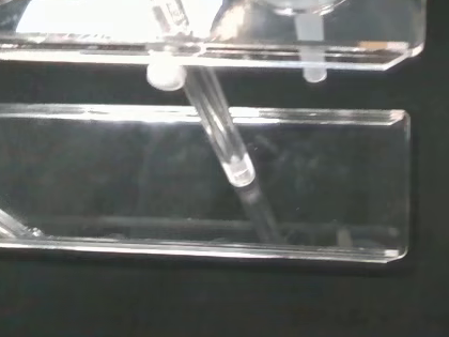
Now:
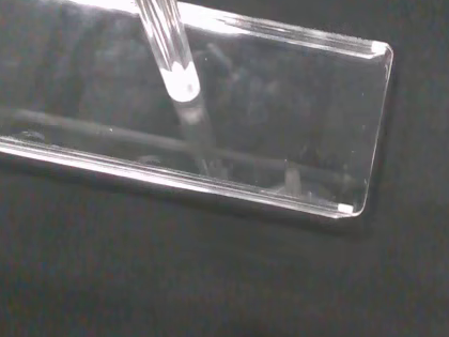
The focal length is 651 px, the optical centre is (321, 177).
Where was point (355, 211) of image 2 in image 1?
[400, 254]
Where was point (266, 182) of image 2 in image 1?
[321, 242]
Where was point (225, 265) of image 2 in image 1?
[297, 317]
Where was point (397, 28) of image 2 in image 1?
[409, 95]
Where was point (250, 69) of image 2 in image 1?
[292, 150]
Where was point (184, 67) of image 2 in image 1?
[240, 159]
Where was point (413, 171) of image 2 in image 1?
[443, 213]
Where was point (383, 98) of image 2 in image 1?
[407, 156]
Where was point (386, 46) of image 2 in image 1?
[403, 112]
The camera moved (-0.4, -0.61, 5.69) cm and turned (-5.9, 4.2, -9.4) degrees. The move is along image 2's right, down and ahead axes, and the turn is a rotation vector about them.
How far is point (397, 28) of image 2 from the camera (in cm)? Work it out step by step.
In image 1: (409, 95)
Lens distortion: small
Corrected for the turn = (409, 95) rotated by (5.9, -4.2, 9.4) degrees = (380, 39)
Shift in x = 380 - 397 = -17 px
Pixels from centre = 380 - 321 = 59 px
Depth = (focal length * move right - pixels from centre * move ahead) / shift = (651 * (-0.4) - 59 * 5.69) / (-17) = (-260.4 - 335.71) / (-17) = -596.11 / (-17) = 35.1 cm
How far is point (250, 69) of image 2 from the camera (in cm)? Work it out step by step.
In image 1: (292, 150)
Lens distortion: small
Corrected for the turn = (292, 150) rotated by (5.9, -4.2, 9.4) degrees = (254, 74)
Shift in y = 74 - 69 = 5 px, too small to triangulate
Depth ≈ 33.5 cm
